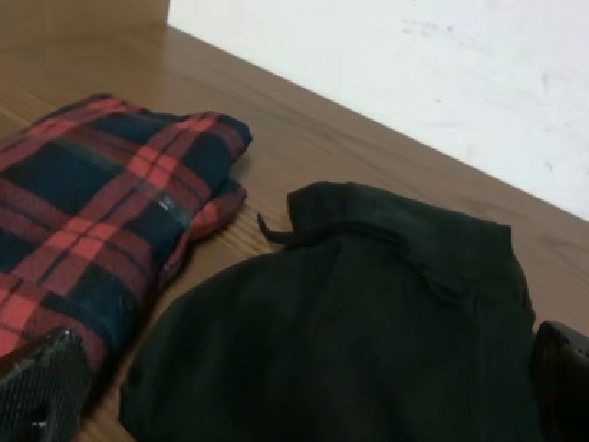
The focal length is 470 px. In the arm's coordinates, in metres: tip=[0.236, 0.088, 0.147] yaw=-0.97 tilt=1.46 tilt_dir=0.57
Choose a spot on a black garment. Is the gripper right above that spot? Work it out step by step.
Black garment: at (367, 313)
Where the gripper would land: below the image
Error right in the image ≈ 0.074 m
Error up in the image ≈ 0.122 m
Image right, in the arm's axes = (cos(yaw), sin(yaw)) = (cos(-0.97), sin(-0.97)) = (0.565, -0.825)
Image up, in the arm's axes = (-sin(yaw), cos(yaw)) = (0.825, 0.565)
Move = error right × image right + error up × image up = 0.074 × (0.565, -0.825) + 0.122 × (0.825, 0.565) = (0.142, 0.008) m
New position = tip + move = (0.236, 0.088) + (0.142, 0.008) = (0.378, 0.096) m
Length of the move = √(0.142² + 0.008²) = 0.142 m
Lined up (within 0.02 m)? 0.142 ≥ 0.02, so no
